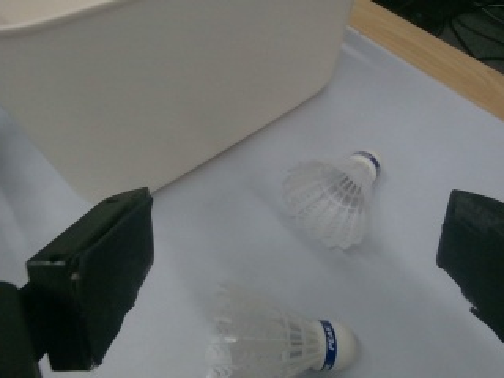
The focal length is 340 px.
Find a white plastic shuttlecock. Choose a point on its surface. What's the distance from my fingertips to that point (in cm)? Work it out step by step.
Where the fingertips would meet: at (287, 208), depth ~ 11.2 cm
White plastic shuttlecock: at (271, 344), depth ~ 16.2 cm
Forward = object depth - fingertip depth = 16.2 - 11.2 = 5.0 cm
Right of the fingertips ~ -0.4 cm
Down from the fingertips ~ 6.7 cm
Distance = sqrt(forward**2 + right**2 + down**2) = sqrt(5.0**2 + (-0.4)**2 + 6.7**2) = 8.4 cm
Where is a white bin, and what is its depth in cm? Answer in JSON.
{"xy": [137, 82], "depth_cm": 17.0}
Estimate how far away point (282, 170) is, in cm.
27.3
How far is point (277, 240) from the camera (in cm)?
24.0
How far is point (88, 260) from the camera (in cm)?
6.1
